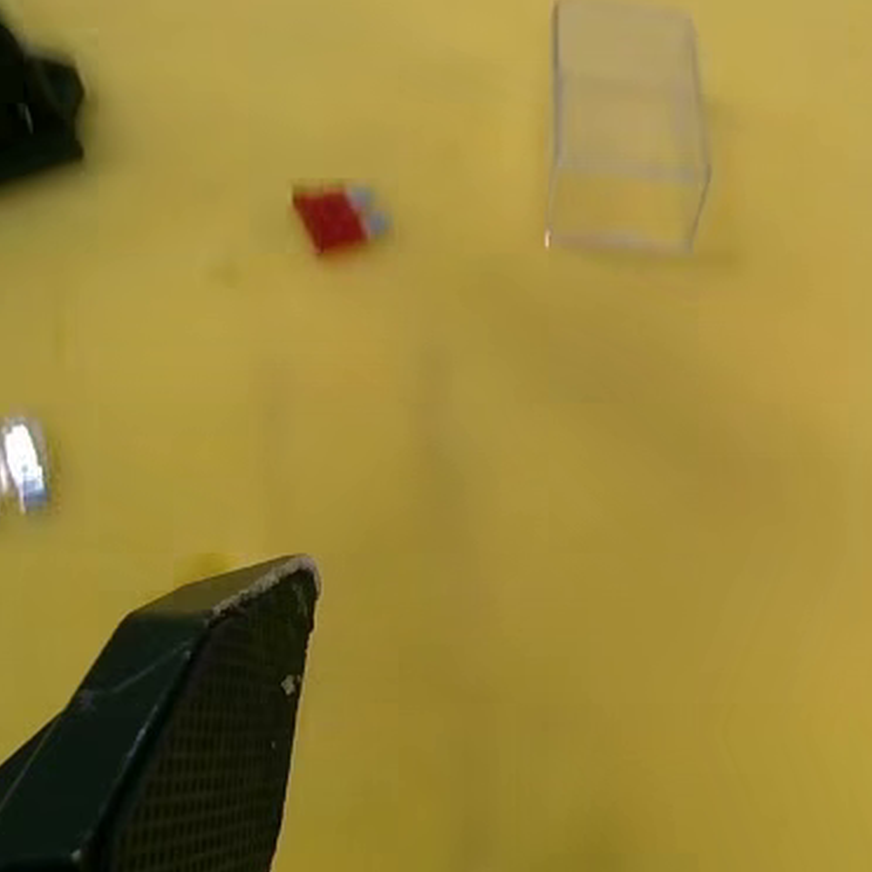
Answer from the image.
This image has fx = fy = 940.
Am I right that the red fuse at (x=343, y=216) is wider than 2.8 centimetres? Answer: nope
